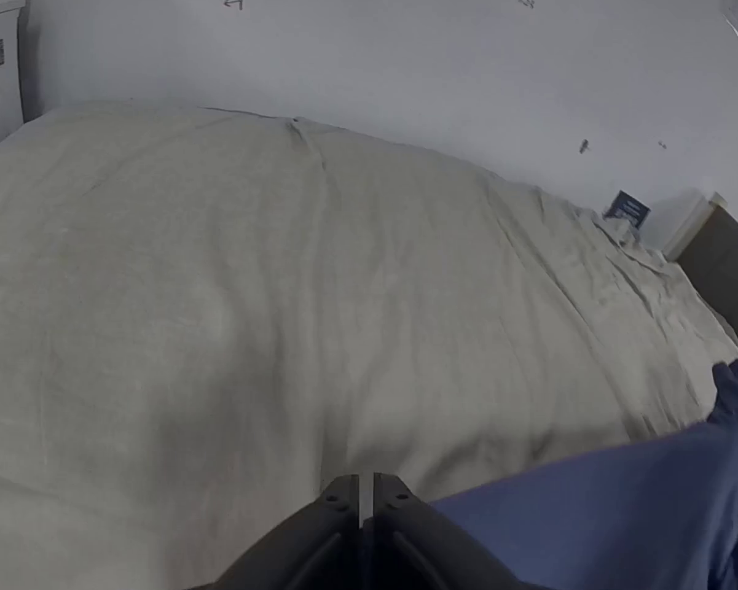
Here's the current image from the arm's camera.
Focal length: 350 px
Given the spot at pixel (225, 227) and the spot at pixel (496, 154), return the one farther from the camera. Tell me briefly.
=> The spot at pixel (496, 154), by depth.
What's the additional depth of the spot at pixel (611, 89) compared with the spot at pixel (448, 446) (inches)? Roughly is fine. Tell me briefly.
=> 18 inches behind.
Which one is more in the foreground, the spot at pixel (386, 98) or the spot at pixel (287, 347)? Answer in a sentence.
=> I'd say the spot at pixel (287, 347).
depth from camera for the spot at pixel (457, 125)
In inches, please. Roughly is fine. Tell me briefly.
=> About 32 inches.
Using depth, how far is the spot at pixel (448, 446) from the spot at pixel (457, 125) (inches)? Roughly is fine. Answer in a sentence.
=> It comes to 32 inches.
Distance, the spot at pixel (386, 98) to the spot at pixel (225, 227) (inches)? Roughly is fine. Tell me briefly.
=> Roughly 24 inches.
